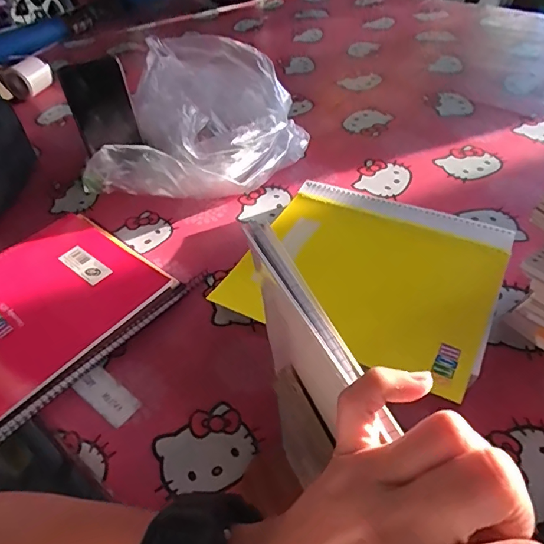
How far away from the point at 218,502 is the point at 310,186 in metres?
0.444

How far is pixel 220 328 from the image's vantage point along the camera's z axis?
0.491 metres

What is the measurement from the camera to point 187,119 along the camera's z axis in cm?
65.2

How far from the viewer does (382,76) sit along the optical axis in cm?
86.3

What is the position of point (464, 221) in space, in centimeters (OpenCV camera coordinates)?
(21.5, -5.6, 52.5)

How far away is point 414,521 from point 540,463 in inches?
11.21

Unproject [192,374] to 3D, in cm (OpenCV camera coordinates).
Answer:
(-7.6, 9.9, 45.2)

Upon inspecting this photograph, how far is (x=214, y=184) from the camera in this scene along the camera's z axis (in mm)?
611

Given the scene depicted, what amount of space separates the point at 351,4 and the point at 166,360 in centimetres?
107.7

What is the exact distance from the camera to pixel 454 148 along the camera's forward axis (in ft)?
2.239

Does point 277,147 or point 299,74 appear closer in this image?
point 277,147

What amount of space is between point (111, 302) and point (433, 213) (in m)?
0.377

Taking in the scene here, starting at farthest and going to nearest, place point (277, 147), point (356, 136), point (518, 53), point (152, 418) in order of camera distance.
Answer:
point (518, 53)
point (356, 136)
point (277, 147)
point (152, 418)

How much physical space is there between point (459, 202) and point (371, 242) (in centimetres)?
17.5

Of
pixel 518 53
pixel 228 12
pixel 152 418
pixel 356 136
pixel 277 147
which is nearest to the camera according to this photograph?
pixel 152 418

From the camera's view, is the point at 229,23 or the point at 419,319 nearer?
the point at 419,319

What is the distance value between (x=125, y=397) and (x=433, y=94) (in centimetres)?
68.1

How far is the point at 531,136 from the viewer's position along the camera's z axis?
2.269ft

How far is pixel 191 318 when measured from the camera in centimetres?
50.0

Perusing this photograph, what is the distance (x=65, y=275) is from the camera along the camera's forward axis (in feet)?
1.750

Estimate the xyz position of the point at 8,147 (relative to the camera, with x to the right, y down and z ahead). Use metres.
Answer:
(-0.340, -0.161, 0.608)

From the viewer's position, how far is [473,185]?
623mm

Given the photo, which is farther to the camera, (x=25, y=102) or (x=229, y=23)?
(x=229, y=23)
